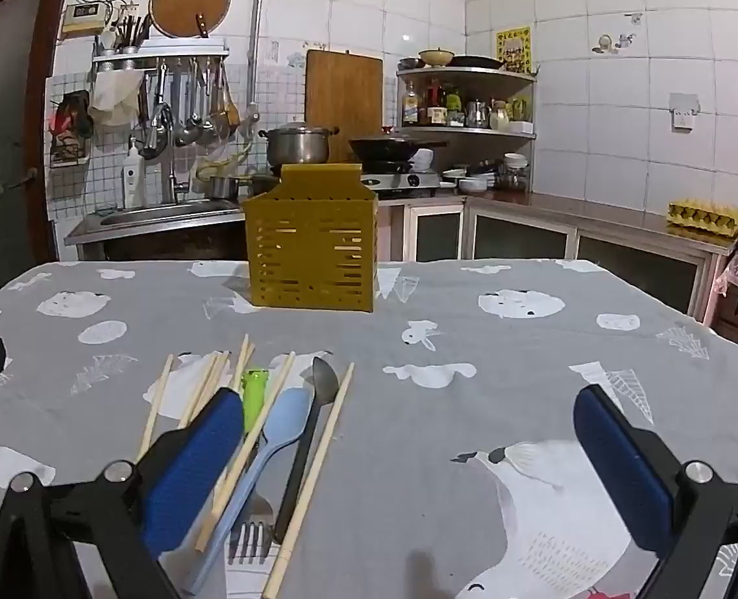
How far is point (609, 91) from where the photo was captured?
1.443m

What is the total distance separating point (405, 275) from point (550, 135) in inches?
67.20

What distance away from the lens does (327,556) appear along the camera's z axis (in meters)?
0.170

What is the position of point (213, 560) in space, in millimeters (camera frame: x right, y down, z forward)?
(-81, 132, 159)

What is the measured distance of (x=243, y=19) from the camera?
1.406 metres

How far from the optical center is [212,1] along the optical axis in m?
1.283

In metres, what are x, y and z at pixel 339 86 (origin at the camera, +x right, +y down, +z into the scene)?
(-0.164, -1.028, 1.745)

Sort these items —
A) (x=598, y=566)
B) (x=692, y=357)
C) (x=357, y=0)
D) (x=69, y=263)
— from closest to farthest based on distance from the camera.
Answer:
(x=598, y=566), (x=692, y=357), (x=69, y=263), (x=357, y=0)

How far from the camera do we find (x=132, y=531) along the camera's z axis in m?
0.051

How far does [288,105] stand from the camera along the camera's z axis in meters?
1.673

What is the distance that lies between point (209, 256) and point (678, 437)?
1289mm

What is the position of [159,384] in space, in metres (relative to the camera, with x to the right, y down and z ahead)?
(-0.181, 0.075, 0.306)

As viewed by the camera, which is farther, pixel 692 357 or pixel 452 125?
pixel 452 125

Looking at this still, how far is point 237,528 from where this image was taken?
0.597 ft

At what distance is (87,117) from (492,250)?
174.3 cm

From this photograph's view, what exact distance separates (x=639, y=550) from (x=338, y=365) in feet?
0.902

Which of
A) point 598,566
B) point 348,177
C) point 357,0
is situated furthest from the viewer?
point 357,0

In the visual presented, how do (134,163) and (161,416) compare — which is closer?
(161,416)

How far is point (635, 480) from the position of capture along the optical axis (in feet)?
0.213

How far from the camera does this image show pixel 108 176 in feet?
4.412

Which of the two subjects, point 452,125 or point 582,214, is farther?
point 452,125

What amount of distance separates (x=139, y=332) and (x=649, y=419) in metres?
0.494

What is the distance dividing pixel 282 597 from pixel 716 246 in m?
1.275
